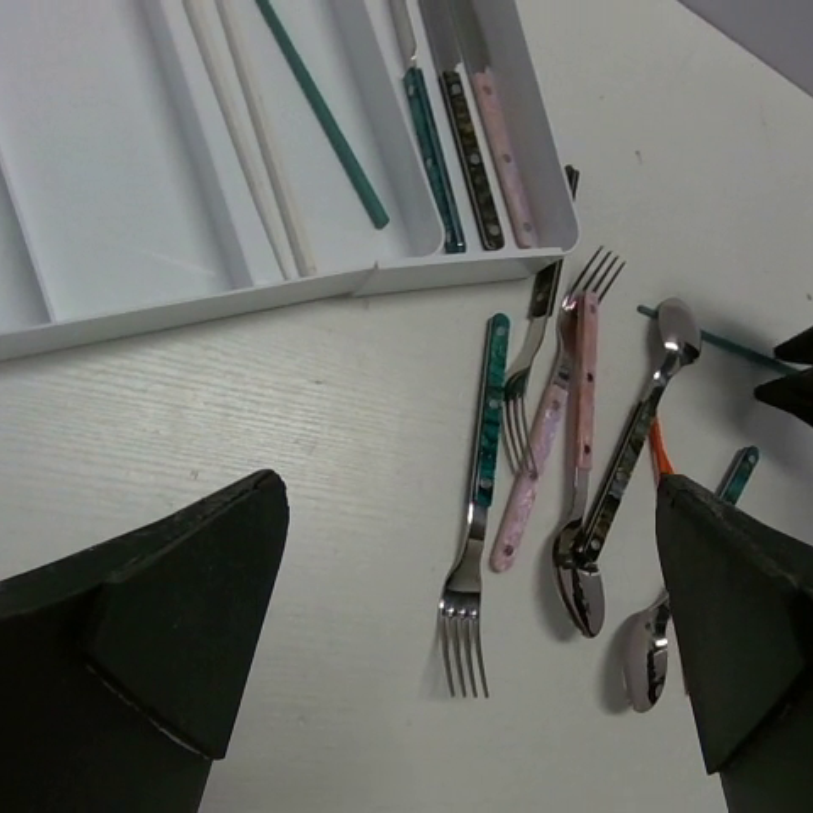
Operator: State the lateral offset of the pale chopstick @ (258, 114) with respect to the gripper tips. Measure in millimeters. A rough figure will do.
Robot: Left 118 millimetres
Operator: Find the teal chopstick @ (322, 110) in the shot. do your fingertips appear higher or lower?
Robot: Lower
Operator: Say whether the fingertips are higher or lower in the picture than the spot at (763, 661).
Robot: Higher
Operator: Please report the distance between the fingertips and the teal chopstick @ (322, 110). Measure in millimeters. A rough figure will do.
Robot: 290 millimetres
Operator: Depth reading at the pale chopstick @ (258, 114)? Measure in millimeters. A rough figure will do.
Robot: 343 millimetres
